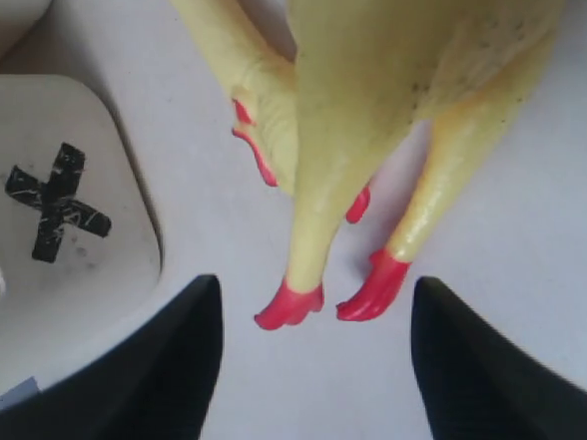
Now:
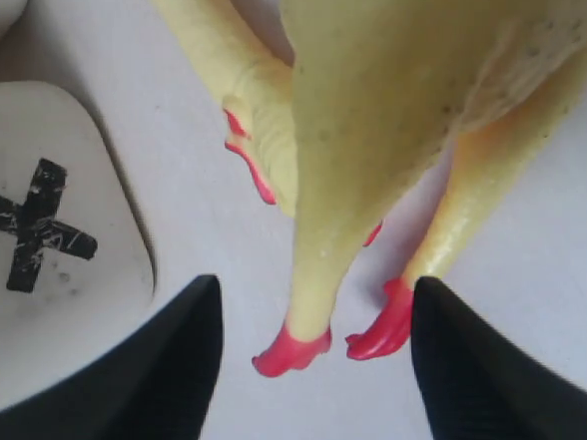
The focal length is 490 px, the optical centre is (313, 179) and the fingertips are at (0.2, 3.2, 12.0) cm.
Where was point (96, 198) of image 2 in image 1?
[111, 182]
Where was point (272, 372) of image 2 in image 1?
[270, 325]
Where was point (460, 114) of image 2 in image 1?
[427, 92]
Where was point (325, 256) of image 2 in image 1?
[320, 212]
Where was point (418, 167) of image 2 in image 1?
[396, 134]
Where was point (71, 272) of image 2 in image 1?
[88, 248]
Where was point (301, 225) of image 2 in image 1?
[299, 190]
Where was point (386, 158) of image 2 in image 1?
[369, 127]
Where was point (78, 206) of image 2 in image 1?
[95, 188]
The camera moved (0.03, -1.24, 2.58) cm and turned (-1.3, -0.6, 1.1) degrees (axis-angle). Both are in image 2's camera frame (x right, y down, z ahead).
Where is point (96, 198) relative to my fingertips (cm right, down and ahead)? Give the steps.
Same point in image 1: (111, 182)
Lens distortion: small
Without the rotation = (111, 182) rotated by (1.3, 0.6, -1.1) degrees = (117, 175)
Shift in y = 175 - 198 = -23 px
Pixels from centre = 175 - 179 = -4 px
Depth = (focal length * move down - pixels from centre * move ahead) / shift = (490 * (-1.24) - (-4) * 2.58) / (-23) = (-607.6 - (-10.32)) / (-23) = -597.28 / (-23) = 26.0 cm
Right of the camera = (x - centre x) * depth / focal length = (96 - 313) * 26.0 / 490 = -11.5 cm
Down from the camera = (y - centre y) * depth / focal length = (198 - 179) * 26.0 / 490 = 1.0 cm
Offset = (right, down, depth) - fingertips = (-11.5, 1.0, 26.0) - (0.2, 3.2, 12.0) = (-11.7, -2.2, 14.0) cm
Is that point where the fingertips would close? no
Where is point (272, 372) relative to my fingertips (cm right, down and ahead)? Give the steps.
Same point in image 1: (270, 325)
Lens distortion: small
Without the rotation = (270, 325) rotated by (1.3, 0.6, -1.1) degrees = (278, 314)
Shift in y = 314 - 372 = -58 px
Pixels from centre = 314 - 179 = 135 px
Depth = (focal length * move down - pixels from centre * move ahead) / shift = (490 * (-1.24) - 135 * 2.58) / (-58) = (-607.6 - 348.3) / (-58) = -955.9 / (-58) = 16.5 cm
Right of the camera = (x - centre x) * depth / focal length = (272 - 313) * 16.5 / 490 = -1.4 cm
Down from the camera = (y - centre y) * depth / focal length = (372 - 179) * 16.5 / 490 = 6.5 cm
Offset = (right, down, depth) - fingertips = (-1.4, 6.5, 16.5) - (0.2, 3.2, 12.0) = (-1.6, 3.3, 4.5) cm
Is that point where the fingertips would close? no
